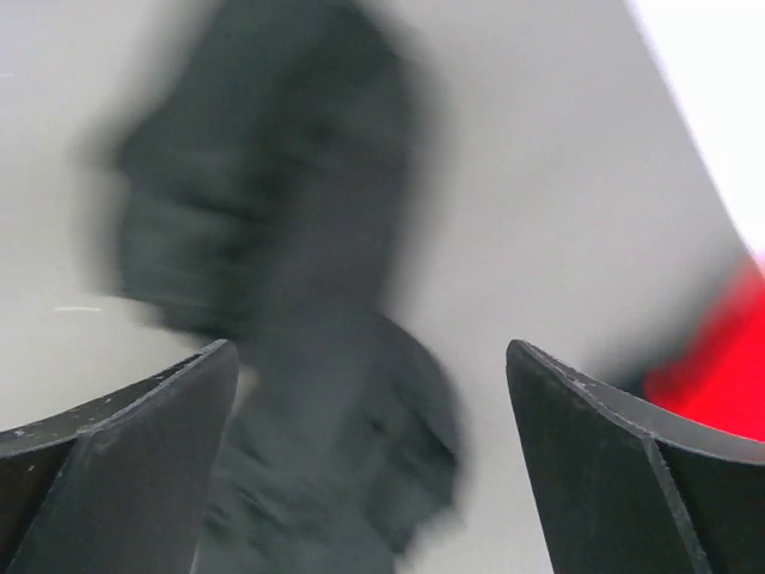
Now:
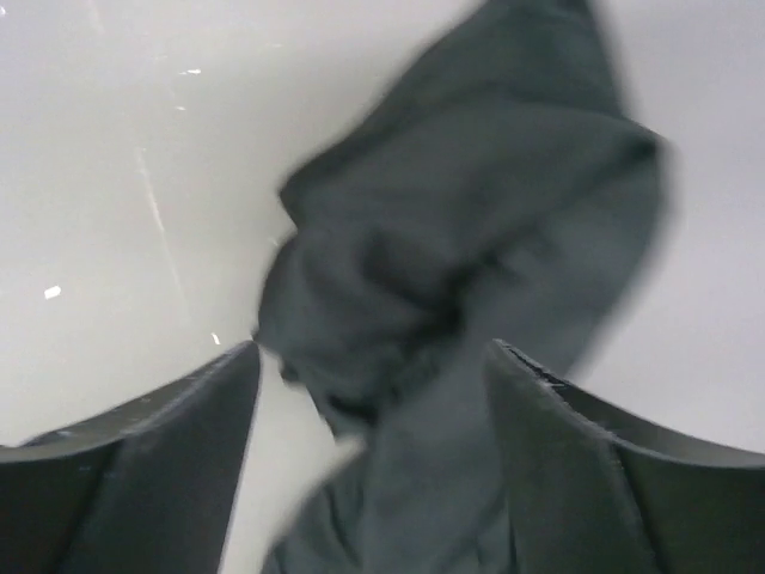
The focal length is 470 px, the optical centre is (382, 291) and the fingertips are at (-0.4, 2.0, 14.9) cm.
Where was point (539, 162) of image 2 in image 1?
[318, 71]
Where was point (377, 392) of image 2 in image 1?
[226, 305]
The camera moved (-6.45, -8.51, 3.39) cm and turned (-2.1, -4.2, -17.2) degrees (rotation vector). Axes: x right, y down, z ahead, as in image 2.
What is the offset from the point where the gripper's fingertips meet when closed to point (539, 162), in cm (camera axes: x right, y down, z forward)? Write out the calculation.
Match in image 1: (318, 71)
Lens distortion: small
Corrected for the turn = (318, 71) rotated by (2.1, 4.2, 17.2) degrees = (423, 46)
Disparity in x = 423 − 539 = -116 px
Pixels from centre = 423 − 382 = 41 px
Depth = (focal length × move right − pixels from centre × move ahead) ÷ disparity = (470 × (-6.45) − 41 × 3.39) ÷ (-116) = (-3031.5 − 138.99) ÷ (-116) = -3170.49 ÷ (-116) = 27.3 cm
Right of the camera = (x − centre x) × depth ÷ focal length = (539 − 382) × 27.3 ÷ 470 = 9.1 cm
Down from the camera = (y − centre y) × depth ÷ focal length = (162 − 291) × 27.3 ÷ 470 = -7.5 cm
From the fingertips = (right, down, depth) − fingertips = (9.1, -7.5, 27.3) − (-0.4, 2.0, 14.9) = (9.5, -9.5, 12.4) cm
Would closing now pinch that exact spot? no
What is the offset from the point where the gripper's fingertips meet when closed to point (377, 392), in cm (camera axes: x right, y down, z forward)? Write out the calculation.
Match in image 1: (226, 305)
Lens distortion: small
Corrected for the turn = (226, 305) rotated by (2.1, 4.2, 17.2) degrees = (268, 247)
Disparity in y = 247 − 392 = -145 px
Pixels from centre = 247 − 291 = -44 px
Depth = (focal length × move down − pixels from centre × move ahead) ÷ disparity = (470 × (-8.51) − (-44) × 3.39) ÷ (-145) = (-3999.7 − (-149.16)) ÷ (-145) = -3850.54 ÷ (-145) = 26.6 cm
Right of the camera = (x − centre x) × depth ÷ focal length = (377 − 382) × 26.6 ÷ 470 = -0.3 cm
Down from the camera = (y − centre y) × depth ÷ focal length = (392 − 291) × 26.6 ÷ 470 = 5.7 cm
From the fingertips = (right, down, depth) − fingertips = (-0.3, 5.7, 26.6) − (-0.4, 2.0, 14.9) = (0.1, 3.7, 11.7) cm
Would closing now pinch that exact spot? no
